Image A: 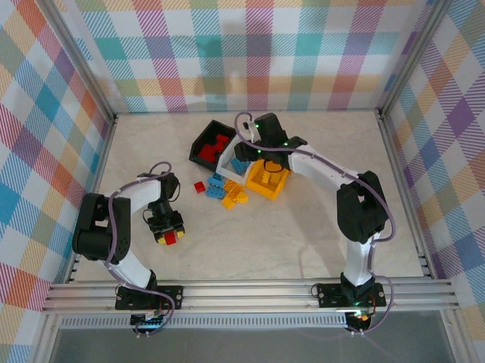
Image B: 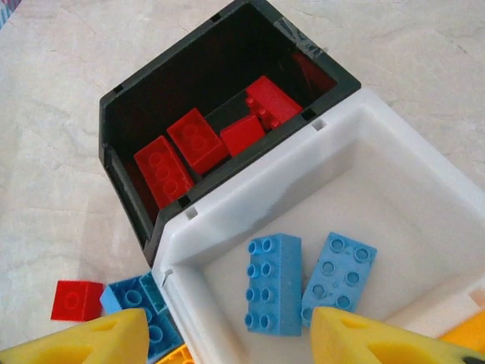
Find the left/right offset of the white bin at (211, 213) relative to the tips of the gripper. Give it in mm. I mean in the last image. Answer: I need to move sideways to line up with the white bin at (211, 213), and the move is 9 mm left.
